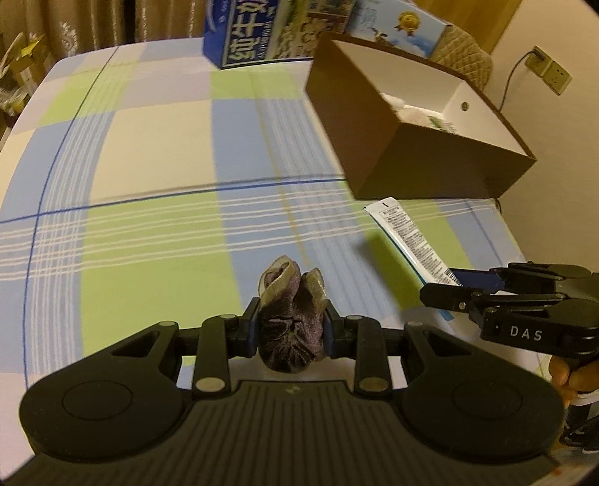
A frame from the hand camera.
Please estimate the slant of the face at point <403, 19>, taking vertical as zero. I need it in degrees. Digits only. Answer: 1
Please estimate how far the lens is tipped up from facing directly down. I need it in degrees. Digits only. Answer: 33
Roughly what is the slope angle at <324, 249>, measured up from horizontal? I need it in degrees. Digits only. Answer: 0
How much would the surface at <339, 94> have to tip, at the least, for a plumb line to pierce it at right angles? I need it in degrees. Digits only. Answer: 88
